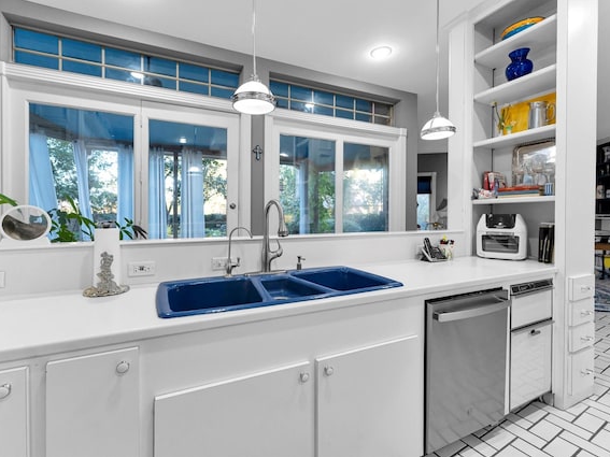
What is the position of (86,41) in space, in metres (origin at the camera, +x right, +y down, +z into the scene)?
(-1.90, -1.63, 2.61)

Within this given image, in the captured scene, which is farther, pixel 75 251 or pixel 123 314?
pixel 75 251

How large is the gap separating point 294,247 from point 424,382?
36.0 inches

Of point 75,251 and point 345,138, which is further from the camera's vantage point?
point 345,138

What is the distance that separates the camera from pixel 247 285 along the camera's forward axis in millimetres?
1537

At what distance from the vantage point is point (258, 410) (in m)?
1.04

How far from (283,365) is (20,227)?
1278 mm

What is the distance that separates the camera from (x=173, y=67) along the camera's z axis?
9.71 feet

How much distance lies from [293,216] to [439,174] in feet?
16.4

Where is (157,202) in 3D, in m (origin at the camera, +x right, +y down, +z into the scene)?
(-1.41, -0.25, 2.89)

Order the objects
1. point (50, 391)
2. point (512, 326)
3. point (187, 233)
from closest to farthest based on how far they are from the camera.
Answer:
1. point (50, 391)
2. point (512, 326)
3. point (187, 233)

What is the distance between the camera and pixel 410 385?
1.35 m

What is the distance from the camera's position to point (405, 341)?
4.38ft

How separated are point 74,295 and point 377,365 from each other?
50.5 inches

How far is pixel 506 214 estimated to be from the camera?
7.50ft

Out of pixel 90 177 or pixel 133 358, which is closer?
pixel 133 358

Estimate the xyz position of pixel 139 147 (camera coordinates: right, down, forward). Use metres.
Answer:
(-1.52, -0.74, 2.78)

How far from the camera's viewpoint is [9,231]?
1274 mm

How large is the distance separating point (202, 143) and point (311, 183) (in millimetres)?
1333

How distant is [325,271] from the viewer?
175 centimetres

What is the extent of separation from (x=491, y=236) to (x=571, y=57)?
117 centimetres

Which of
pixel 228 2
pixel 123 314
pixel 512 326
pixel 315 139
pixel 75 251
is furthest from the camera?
pixel 315 139

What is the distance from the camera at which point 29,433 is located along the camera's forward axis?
0.78m
